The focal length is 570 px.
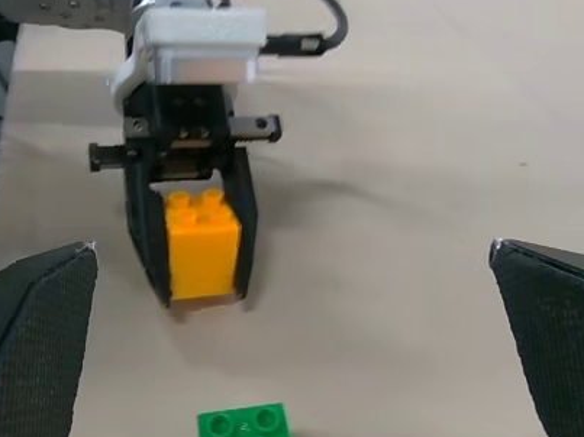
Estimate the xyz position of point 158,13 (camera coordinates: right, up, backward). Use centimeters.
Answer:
(-5.0, 7.7, -21.0)

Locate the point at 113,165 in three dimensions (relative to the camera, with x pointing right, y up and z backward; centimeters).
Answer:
(-8.6, 2.5, -26.9)

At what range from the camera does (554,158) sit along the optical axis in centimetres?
36.6

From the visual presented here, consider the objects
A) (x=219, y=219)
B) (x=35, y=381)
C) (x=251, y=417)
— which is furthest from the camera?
(x=219, y=219)

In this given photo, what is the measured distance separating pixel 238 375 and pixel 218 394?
12mm

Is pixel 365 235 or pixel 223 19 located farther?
pixel 365 235

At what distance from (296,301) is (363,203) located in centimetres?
7.8

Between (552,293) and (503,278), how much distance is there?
0.01 m

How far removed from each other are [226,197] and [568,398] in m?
0.20

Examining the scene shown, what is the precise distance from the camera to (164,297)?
245 millimetres

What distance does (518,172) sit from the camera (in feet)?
1.15

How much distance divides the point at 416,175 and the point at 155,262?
17.1 cm

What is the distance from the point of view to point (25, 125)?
36.4 cm

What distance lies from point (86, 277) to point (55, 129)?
1.014 ft

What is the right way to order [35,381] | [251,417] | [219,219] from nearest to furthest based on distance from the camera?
[35,381], [251,417], [219,219]

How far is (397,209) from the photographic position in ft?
1.05

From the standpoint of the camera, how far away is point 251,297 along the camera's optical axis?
270 mm

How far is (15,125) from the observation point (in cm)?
36.4

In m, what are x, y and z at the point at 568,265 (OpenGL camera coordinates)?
(0.039, -0.007, -0.086)

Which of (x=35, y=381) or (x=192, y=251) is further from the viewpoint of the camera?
(x=192, y=251)

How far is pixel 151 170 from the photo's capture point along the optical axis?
260 mm

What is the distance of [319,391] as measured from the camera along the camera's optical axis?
0.23 metres
